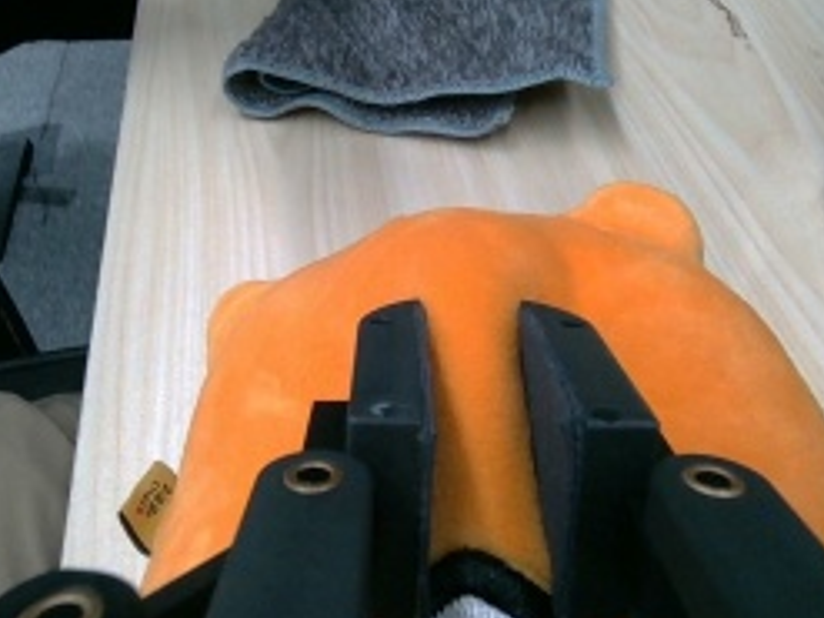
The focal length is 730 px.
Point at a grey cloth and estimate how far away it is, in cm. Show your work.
Position in the image: (438, 15)
Edge pixels: (265, 21), (605, 21)
Span in the image = 605 − 265 = 340 px
True span ≈ 13.7 cm
Depth = focal length × true span ÷ span in the image = 730 × 13.7 ÷ 340 = 29.4 cm
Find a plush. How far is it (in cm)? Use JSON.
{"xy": [602, 262], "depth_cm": 12.9}
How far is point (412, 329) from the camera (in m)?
0.095
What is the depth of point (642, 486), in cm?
7.4
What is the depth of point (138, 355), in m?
0.235
